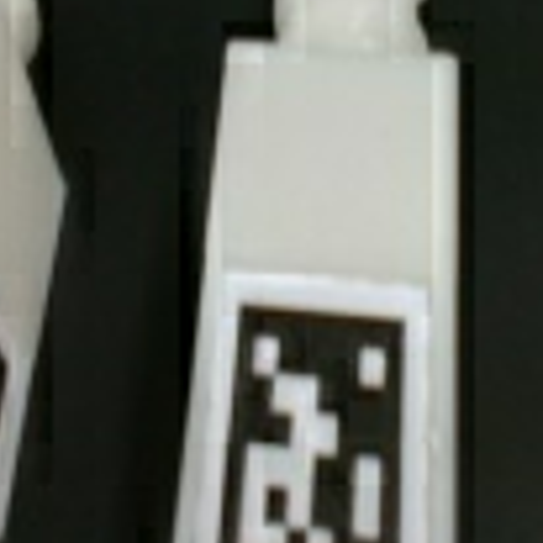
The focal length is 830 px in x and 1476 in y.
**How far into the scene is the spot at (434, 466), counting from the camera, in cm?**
8.9 cm

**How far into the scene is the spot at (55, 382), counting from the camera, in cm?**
13.1 cm

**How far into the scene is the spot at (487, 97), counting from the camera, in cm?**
13.6 cm

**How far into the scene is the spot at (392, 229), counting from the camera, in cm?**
9.7 cm

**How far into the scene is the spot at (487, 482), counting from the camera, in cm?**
11.8 cm

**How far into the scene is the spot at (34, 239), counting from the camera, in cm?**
12.8 cm

